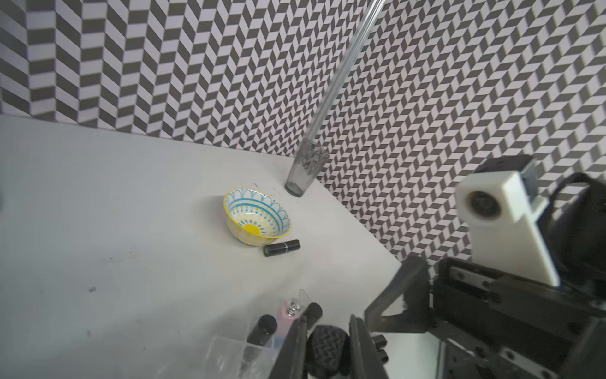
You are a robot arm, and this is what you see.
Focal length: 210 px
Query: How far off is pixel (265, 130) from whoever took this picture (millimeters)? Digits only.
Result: 682
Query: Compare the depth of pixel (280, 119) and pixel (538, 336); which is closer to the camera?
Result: pixel (538, 336)
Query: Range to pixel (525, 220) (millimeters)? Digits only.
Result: 135
